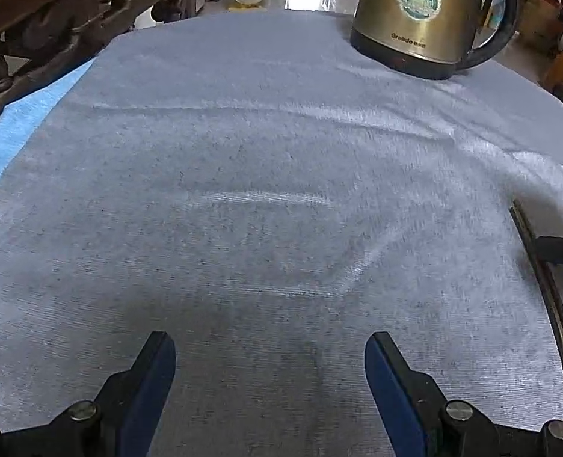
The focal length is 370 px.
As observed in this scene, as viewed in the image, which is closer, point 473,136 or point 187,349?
point 187,349

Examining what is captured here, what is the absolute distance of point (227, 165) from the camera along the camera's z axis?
26.1 cm

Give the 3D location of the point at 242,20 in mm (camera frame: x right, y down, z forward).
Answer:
(-54, -306, 478)

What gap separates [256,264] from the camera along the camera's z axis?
0.690 feet

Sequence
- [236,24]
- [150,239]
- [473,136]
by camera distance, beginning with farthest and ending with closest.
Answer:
[236,24] → [473,136] → [150,239]

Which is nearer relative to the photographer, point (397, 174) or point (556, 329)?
point (556, 329)

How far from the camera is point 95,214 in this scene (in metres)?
0.22

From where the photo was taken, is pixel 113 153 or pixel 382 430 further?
pixel 113 153

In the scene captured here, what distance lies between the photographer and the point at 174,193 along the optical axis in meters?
0.24

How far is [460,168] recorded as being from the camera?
0.30m

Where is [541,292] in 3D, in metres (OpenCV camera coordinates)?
(0.194, 0.045, 0.223)

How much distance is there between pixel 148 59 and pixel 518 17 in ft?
1.57

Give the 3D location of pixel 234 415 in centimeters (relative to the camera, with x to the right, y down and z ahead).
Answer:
(-2.1, 8.6, 15.4)

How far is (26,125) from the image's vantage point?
263 millimetres

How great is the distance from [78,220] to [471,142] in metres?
0.35

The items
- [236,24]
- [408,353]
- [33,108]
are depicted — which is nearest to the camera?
[408,353]

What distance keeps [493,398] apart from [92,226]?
0.863ft

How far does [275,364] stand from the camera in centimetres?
17.3

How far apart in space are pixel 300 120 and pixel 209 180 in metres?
0.11

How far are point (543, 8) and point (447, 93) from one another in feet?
15.66

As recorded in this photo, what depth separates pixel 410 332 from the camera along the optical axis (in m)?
0.19

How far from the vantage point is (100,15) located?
39.1 cm

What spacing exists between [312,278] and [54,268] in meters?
0.15
